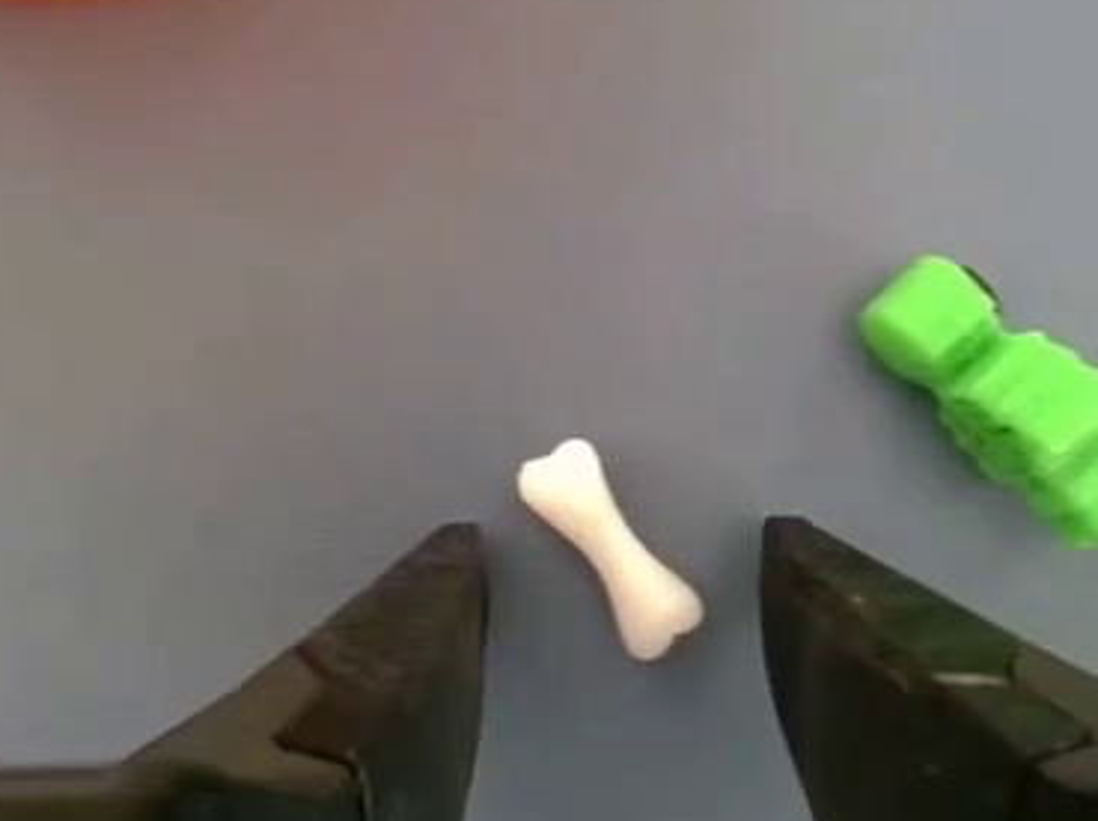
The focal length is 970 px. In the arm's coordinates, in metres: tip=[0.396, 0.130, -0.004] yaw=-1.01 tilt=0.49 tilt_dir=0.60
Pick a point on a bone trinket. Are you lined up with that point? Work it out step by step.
Bone trinket: pixel (611, 548)
Going straight down, the gripper lands at: (613, 579)
Error right in the image ≈ -0.001 m
Error up in the image ≈ 0.004 m
Image right, in the arm's axes = (cos(yaw), sin(yaw)) = (cos(-1.01), sin(-1.01)) = (0.532, -0.847)
Image up, in the arm's axes = (-sin(yaw), cos(yaw)) = (0.847, 0.532)
Move = error right × image right + error up × image up = -0.001 × (0.532, -0.847) + 0.004 × (0.847, 0.532) = (0.003, 0.003) m
Goal = tip + move = (0.396, 0.130) + (0.003, 0.003) = (0.399, 0.133) m
Distance to move = √(0.003² + 0.003²) = 0.004 m
Lined up (within 0.02 m)? 0.004 < 0.02, so yes
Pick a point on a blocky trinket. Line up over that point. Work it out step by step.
Blocky trinket: pixel (1022, 417)
Going straight down, the gripper lands at: (613, 579)
Error right in the image ≈ 0.039 m
Error up in the image ≈ 0.017 m
Image right, in the arm's axes = (cos(yaw), sin(yaw)) = (cos(-1.01), sin(-1.01)) = (0.532, -0.847)
Image up, in the arm's axes = (-sin(yaw), cos(yaw)) = (0.847, 0.532)
Move = error right × image right + error up × image up = 0.039 × (0.532, -0.847) + 0.017 × (0.847, 0.532) = (0.035, -0.024) m
Goal = tip + move = (0.396, 0.130) + (0.035, -0.024) = (0.431, 0.106) m
Distance to move = √(0.035² + (-0.024)²) = 0.042 m
Lined up before moving (within 0.02 m)? 0.042 ≥ 0.02, so no
